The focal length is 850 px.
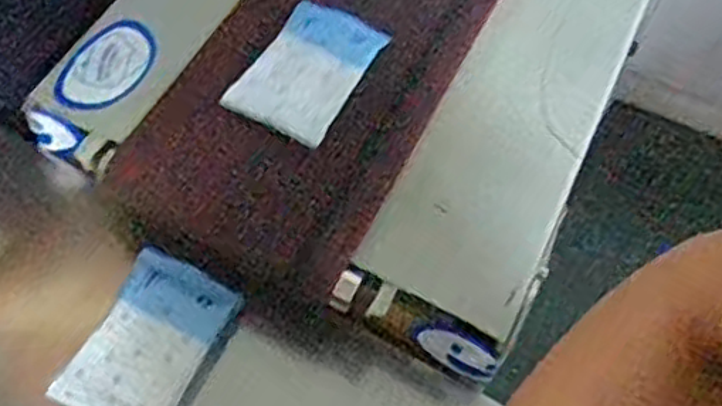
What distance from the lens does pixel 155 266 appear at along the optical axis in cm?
65.0

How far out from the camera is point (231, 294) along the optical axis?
657mm

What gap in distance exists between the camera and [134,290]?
63.4cm

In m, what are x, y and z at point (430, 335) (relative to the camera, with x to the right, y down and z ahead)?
(0.051, 0.099, 0.656)

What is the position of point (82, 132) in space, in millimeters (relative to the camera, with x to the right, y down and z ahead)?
(-229, -57, 676)

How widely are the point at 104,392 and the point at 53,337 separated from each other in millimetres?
487

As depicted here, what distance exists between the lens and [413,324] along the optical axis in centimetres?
65.8

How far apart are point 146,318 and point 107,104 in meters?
0.175

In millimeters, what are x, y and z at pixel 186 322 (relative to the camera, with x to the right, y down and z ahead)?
(-130, 88, 626)

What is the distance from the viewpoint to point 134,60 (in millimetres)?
684

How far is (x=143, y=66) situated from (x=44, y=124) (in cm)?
9.8

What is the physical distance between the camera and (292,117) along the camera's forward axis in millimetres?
658

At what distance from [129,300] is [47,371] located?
48.2cm

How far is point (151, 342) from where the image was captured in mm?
616

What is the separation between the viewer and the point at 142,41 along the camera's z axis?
696 millimetres

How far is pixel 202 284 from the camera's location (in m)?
0.654
